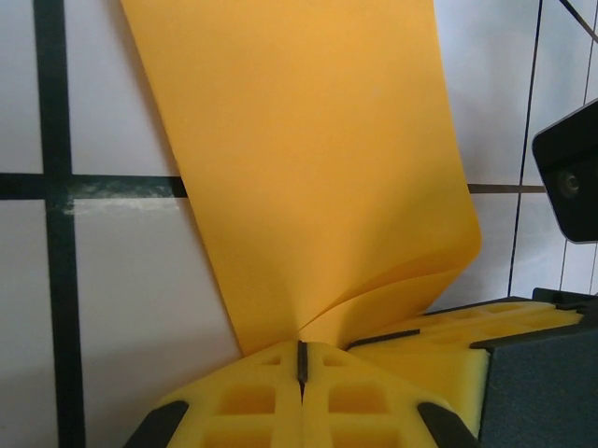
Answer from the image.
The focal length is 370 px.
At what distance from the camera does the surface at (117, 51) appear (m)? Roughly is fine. 0.06 m
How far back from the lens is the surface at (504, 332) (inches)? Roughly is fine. 4 in
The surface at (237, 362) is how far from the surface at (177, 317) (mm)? 16 mm
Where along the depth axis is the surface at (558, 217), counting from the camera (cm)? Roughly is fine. 13 cm
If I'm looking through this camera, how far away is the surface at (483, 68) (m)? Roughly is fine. 0.15 m
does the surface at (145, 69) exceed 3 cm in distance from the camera yes
